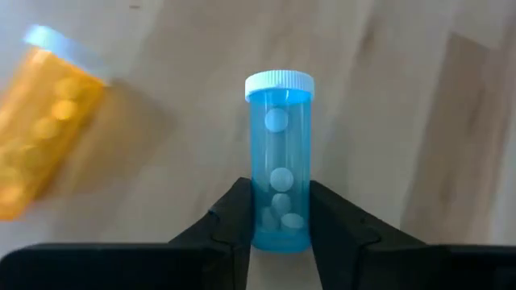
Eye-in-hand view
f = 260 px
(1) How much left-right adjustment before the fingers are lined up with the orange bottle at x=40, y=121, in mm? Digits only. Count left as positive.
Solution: 88
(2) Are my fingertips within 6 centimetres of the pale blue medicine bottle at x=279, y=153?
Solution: yes
